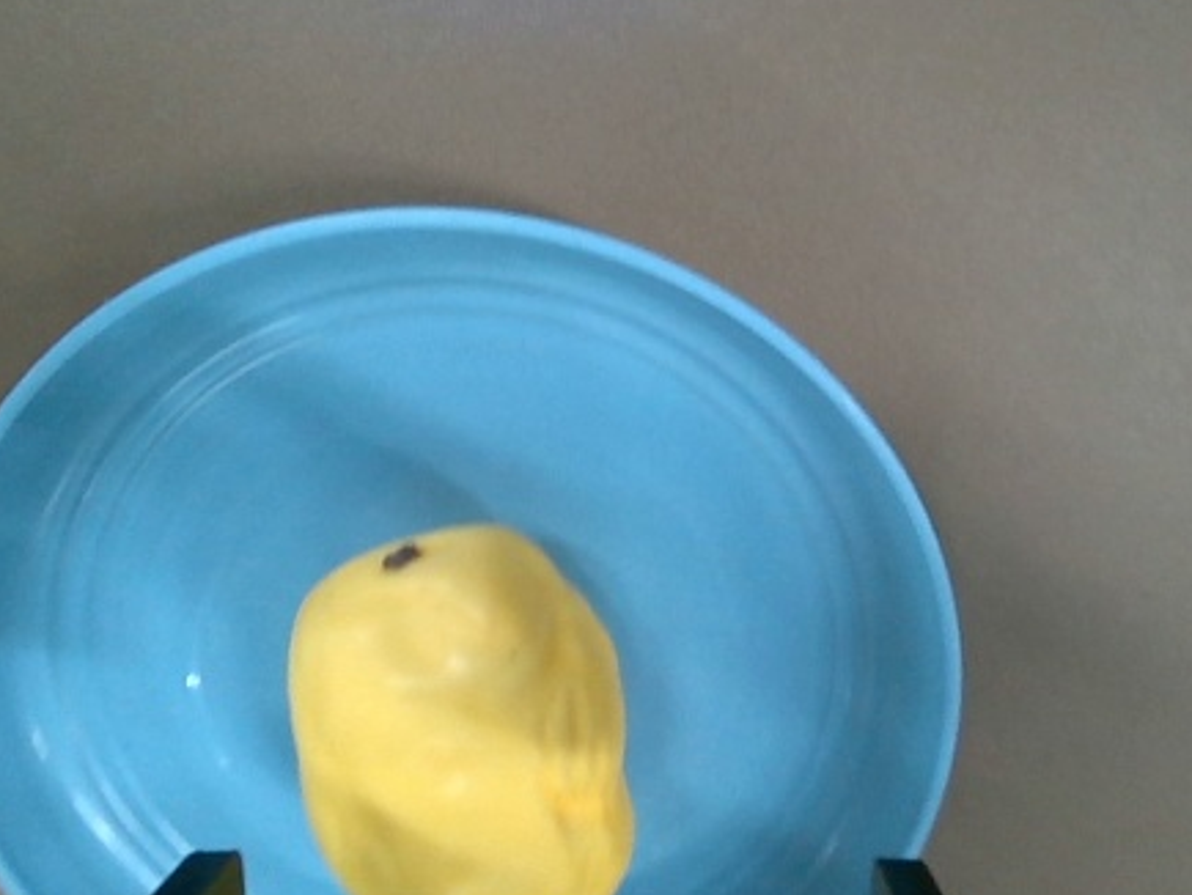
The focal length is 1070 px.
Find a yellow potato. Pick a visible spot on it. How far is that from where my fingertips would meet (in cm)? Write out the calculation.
Where the fingertips would meet: pixel (568, 882), depth ≈ 16.4 cm
Yellow potato: pixel (457, 709), depth ≈ 17.3 cm
Ahead = object depth − fingertip depth = 17.3 − 16.4 = 0.9 cm
Right of the fingertips ≈ -1.9 cm
Down from the fingertips ≈ -2.5 cm
Distance = √(ahead² + right² + down²) = √(0.9² + (-1.9)² + (-2.5)²) = 3.3 cm
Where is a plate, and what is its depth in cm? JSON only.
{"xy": [322, 388], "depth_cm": 20.1}
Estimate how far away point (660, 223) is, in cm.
20.1
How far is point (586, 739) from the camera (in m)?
0.185
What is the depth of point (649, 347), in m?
0.197
